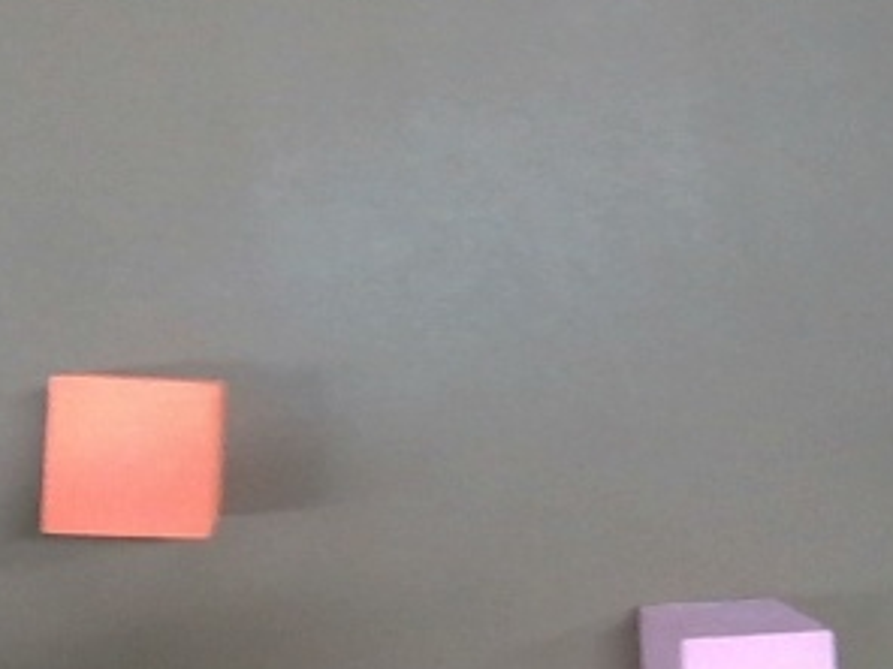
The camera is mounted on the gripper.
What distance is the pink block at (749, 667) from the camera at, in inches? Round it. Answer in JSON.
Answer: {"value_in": 18}
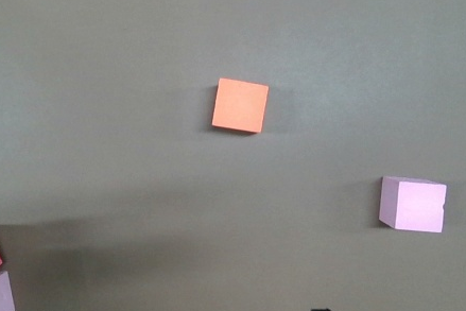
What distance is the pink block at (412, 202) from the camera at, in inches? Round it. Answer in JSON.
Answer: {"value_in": 20}
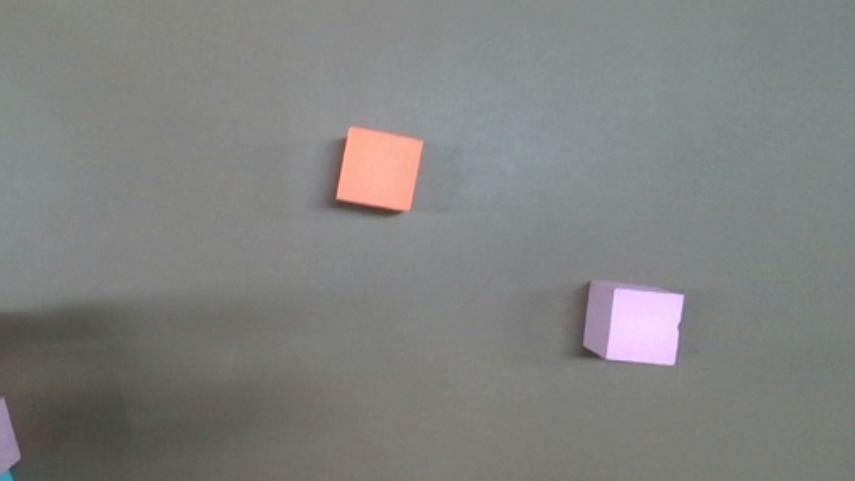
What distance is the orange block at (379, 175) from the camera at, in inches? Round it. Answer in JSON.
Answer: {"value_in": 21}
